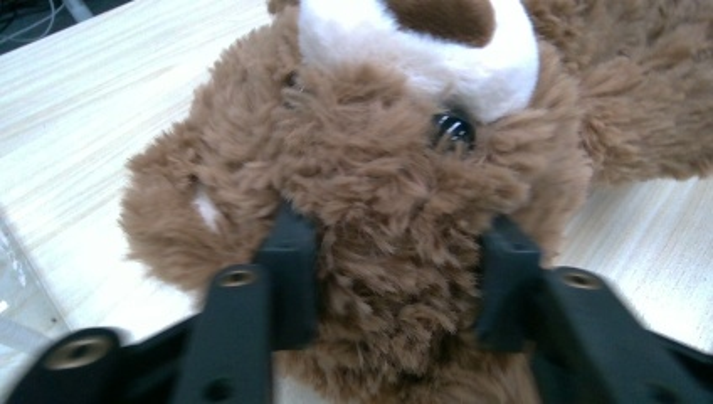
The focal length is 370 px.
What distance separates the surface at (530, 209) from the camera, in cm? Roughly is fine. 10 centimeters
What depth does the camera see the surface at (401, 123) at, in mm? 86 millimeters
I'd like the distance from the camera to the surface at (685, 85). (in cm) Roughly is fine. 13 centimeters
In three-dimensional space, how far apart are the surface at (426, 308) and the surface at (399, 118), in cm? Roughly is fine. 5 centimeters
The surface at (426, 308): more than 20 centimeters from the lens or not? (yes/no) no
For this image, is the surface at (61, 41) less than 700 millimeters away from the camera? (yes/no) yes
